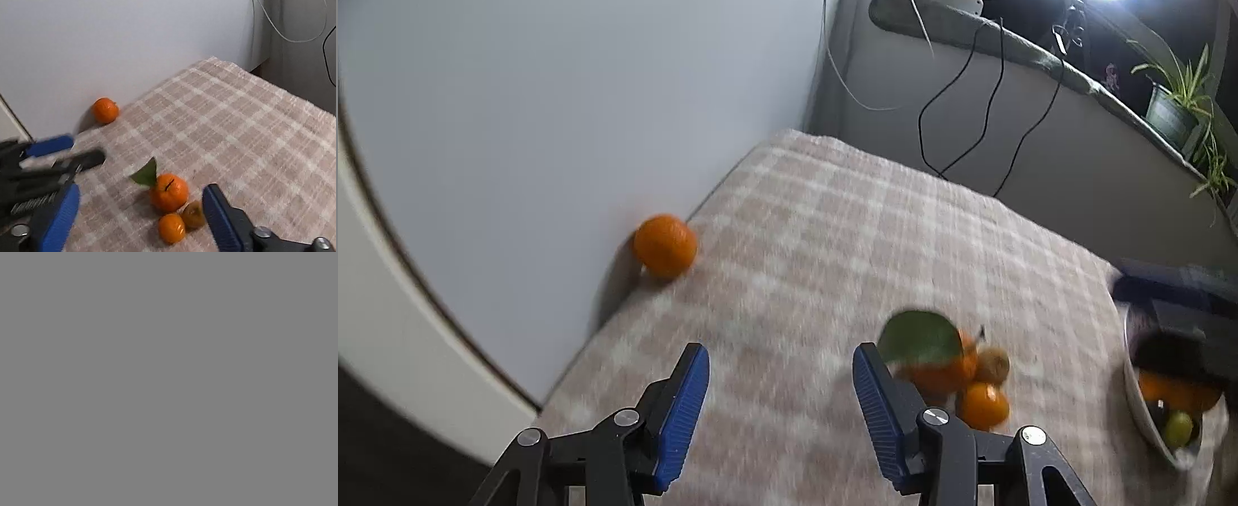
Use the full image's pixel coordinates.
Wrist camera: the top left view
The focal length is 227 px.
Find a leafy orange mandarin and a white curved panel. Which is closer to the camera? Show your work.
Leafy orange mandarin: pixel (169, 193), depth ≈ 20.1 cm
White curved panel: pixel (82, 6), depth ≈ 26.1 cm
Comparison: 20.1 < 26.1
Answer: leafy orange mandarin
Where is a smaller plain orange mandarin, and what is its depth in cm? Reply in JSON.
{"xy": [172, 228], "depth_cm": 18.5}
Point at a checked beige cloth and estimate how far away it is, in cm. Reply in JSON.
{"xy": [265, 160], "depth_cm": 22.2}
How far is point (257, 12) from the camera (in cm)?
44.3
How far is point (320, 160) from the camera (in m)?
0.196
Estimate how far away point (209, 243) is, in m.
0.181
